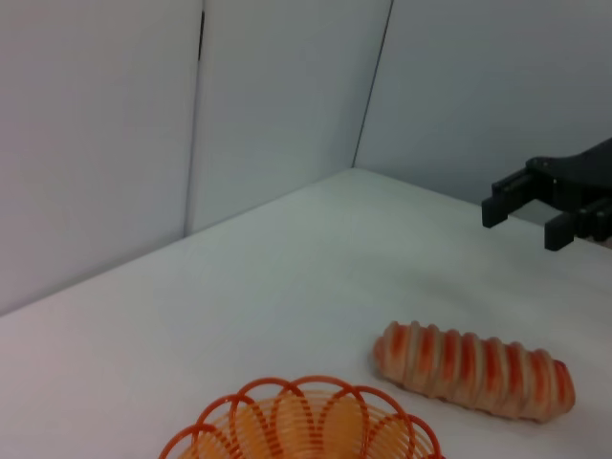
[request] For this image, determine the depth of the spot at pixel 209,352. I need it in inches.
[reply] 16.6 inches.
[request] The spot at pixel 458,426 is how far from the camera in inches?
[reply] 15.6 inches.
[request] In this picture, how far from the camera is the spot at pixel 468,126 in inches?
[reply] 31.5 inches.
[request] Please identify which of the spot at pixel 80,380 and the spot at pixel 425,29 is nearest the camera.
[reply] The spot at pixel 80,380.
